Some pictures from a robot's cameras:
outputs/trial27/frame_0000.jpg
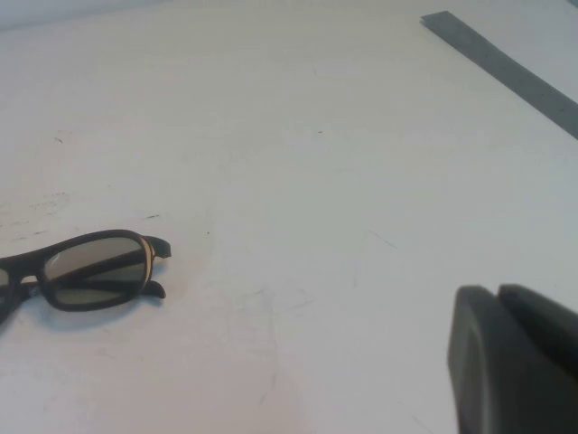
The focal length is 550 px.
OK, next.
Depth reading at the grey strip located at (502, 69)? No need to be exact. 47 centimeters
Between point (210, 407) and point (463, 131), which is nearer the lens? point (210, 407)
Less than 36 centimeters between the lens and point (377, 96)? no
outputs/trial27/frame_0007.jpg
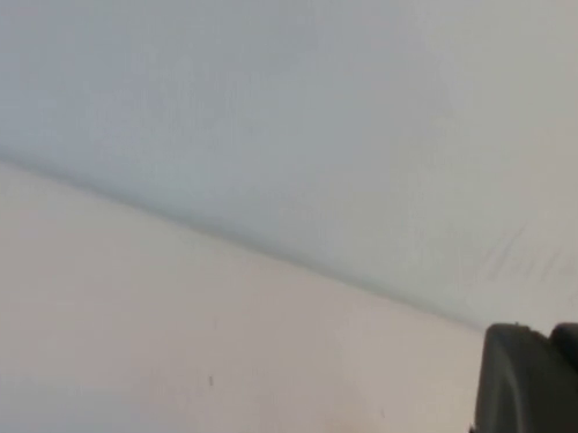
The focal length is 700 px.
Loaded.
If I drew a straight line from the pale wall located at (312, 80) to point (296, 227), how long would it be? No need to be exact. 16 centimeters
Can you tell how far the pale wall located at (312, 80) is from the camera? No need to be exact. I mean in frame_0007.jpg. 69 centimeters
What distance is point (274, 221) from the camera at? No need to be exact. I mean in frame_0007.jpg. 75 centimeters
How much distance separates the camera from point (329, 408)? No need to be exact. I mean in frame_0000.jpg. 26 centimeters
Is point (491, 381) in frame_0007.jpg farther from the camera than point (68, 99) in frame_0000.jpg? no
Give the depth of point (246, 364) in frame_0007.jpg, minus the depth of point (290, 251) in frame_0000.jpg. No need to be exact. 18 centimeters
